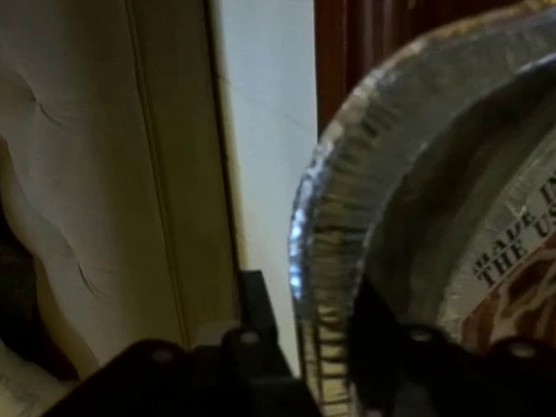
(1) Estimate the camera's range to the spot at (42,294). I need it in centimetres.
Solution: 74.4 centimetres from the camera.
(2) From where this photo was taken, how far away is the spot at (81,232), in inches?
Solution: That's 22.7 inches.
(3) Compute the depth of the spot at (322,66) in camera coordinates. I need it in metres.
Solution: About 0.219 metres from the camera.
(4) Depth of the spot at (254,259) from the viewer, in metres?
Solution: Roughly 0.609 metres.
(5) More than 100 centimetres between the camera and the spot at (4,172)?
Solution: No.
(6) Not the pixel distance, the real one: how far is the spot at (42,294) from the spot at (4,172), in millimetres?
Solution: ~168 millimetres
